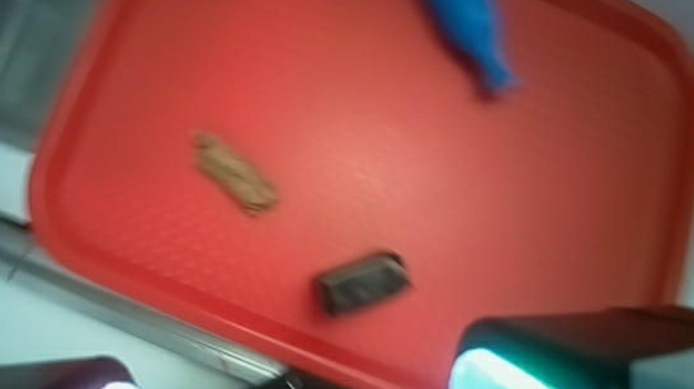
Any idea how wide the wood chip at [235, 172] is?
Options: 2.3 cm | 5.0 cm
2.3 cm

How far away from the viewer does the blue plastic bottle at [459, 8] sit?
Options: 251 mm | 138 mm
251 mm

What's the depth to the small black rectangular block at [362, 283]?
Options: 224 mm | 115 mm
224 mm

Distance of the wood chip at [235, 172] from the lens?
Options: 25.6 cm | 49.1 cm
25.6 cm

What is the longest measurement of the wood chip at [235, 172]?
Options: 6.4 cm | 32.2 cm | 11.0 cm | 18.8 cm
6.4 cm

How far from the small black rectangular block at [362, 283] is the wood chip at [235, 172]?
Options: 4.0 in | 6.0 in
4.0 in

